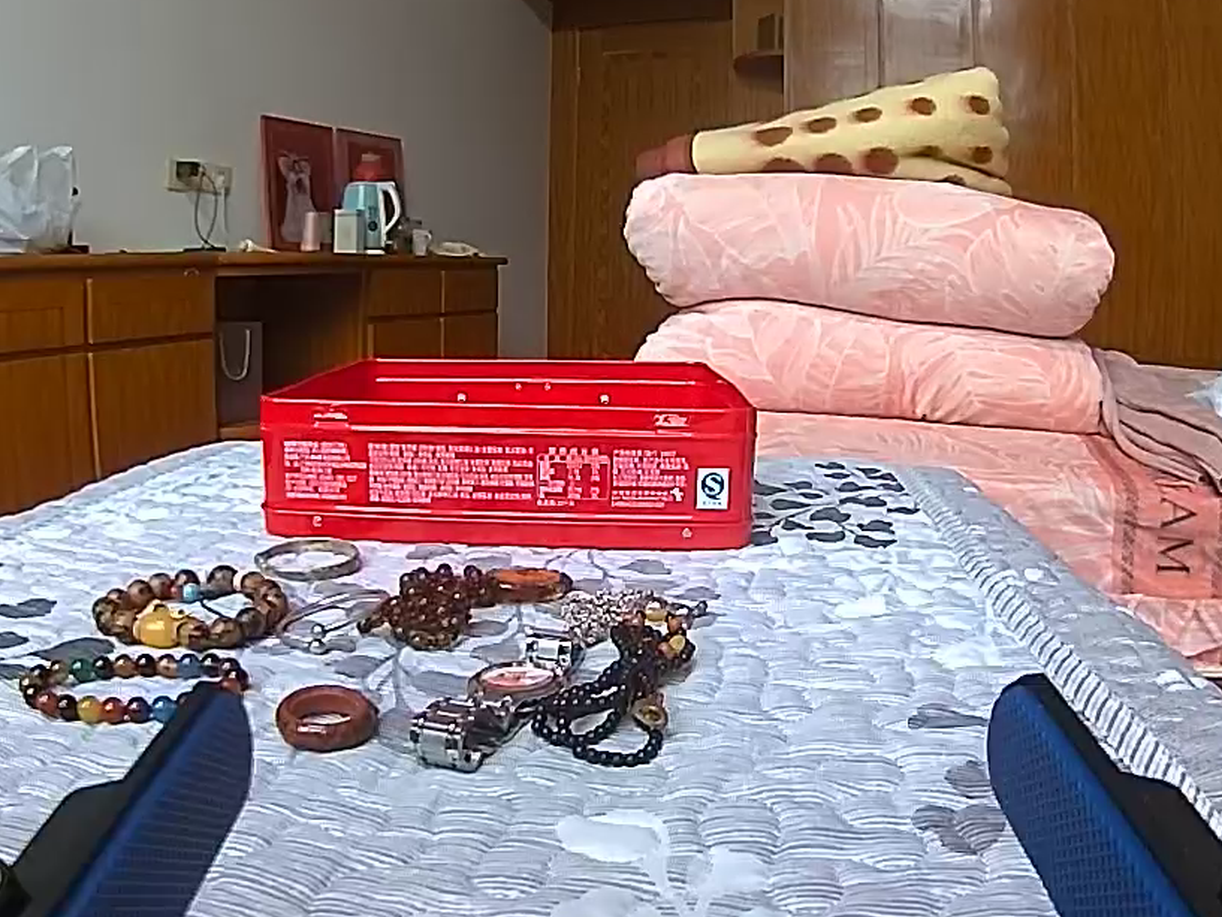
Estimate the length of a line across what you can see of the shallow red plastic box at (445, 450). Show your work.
True size ≈ 23.8 cm
Edge pixels: (264, 447), (751, 457)
Apparent size = √((751 - 264)² + (457 - 447)²) = 487 px
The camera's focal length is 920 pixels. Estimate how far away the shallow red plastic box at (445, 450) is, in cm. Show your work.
Distance from the camera = focal length × true size / apparent size = 920 × 23.8 / 487 = 45.0 cm
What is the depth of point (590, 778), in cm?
23.2
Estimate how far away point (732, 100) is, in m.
4.054
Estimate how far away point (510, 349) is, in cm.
434.7
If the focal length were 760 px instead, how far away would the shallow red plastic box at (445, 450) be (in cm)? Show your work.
Distance from the camera = focal length × true size / apparent size = 760 × 23.8 / 487 = 37.1 cm
